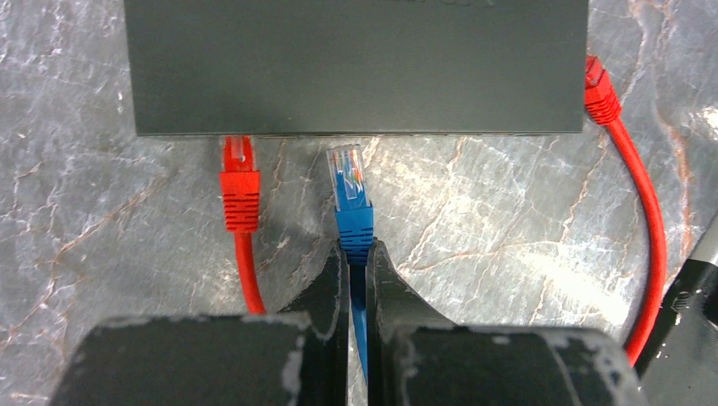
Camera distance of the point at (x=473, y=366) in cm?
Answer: 3.1
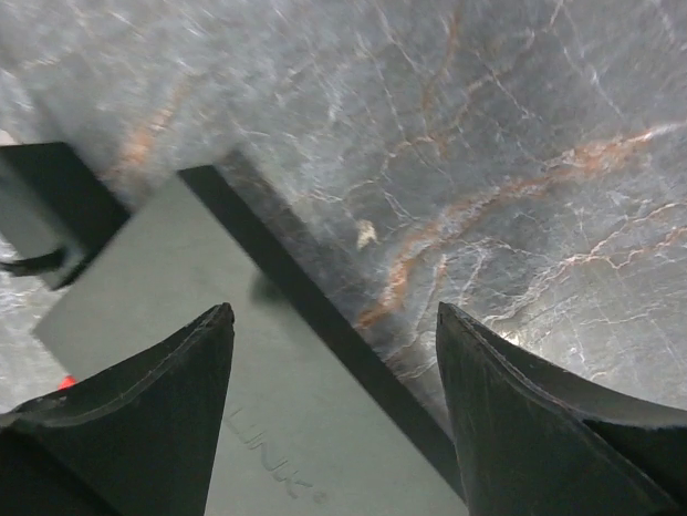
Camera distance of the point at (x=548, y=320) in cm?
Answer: 16.7
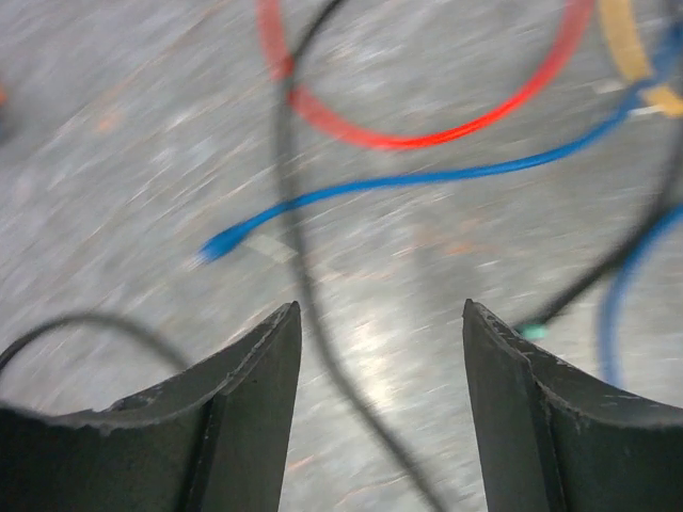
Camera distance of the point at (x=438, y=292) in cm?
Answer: 28.6
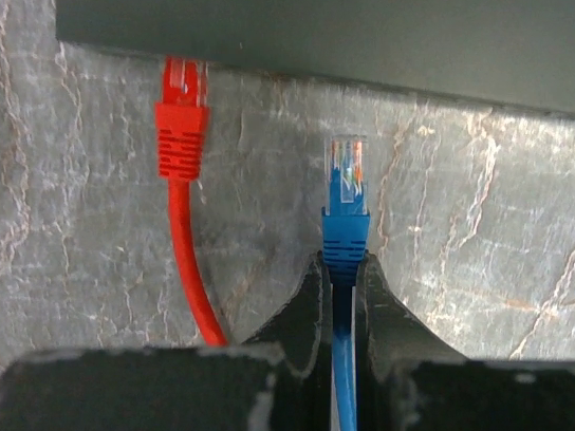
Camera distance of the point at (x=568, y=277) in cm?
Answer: 14.9
